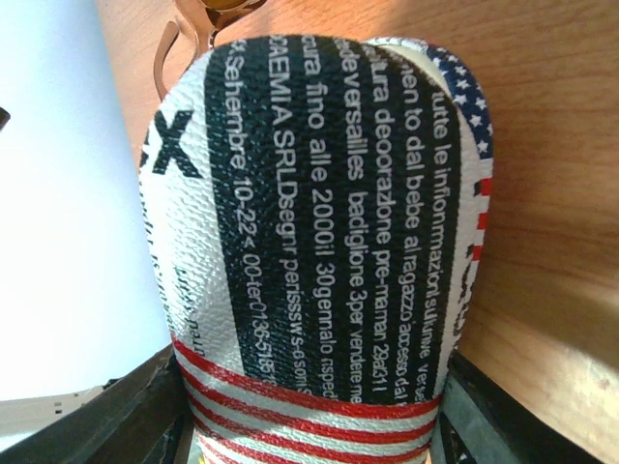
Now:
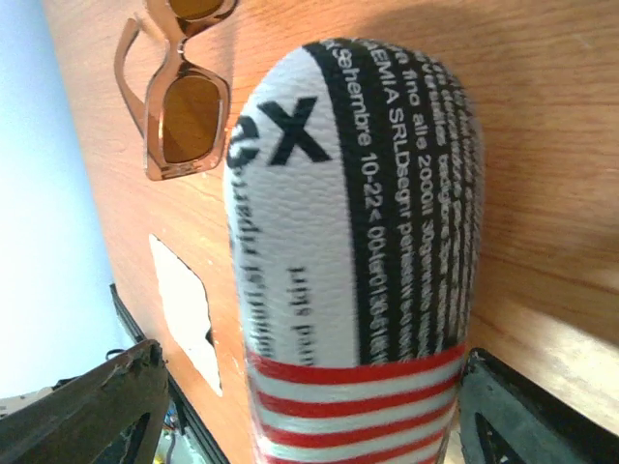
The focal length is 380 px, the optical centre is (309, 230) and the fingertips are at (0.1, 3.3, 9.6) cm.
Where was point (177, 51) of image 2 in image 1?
[207, 45]
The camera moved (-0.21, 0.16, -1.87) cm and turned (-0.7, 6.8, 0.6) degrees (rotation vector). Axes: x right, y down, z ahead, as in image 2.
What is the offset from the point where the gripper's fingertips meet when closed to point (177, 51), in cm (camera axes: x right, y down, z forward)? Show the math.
Same point in image 1: (207, 45)
Lens distortion: small
With the camera's turn undone = (207, 45) rotated by (0.7, -6.8, -0.6) degrees = (154, 33)
Parallax in x = 154 - 177 = -23 px
Pixels from centre = 154 - 309 = -155 px
Depth = (focal length · move right - pixels from centre · move ahead) / parallax = (380 · (-0.21) - (-155) · (-1.87)) / (-23) = (-79.8 - 289.85) / (-23) = -369.65 / (-23) = 16.1 cm
Right of the camera = (x - centre x) · depth / focal length = (177 - 309) · 16.1 / 380 = -5.6 cm
Down from the camera = (y - centre y) · depth / focal length = (51 - 230) · 16.1 / 380 = -7.6 cm
From the fingertips = (right, down, depth) - fingertips = (-5.6, -7.6, 16.1) - (0.1, 3.3, 9.6) = (-5.7, -10.9, 6.5) cm
Would the fingertips close on that exact spot? no
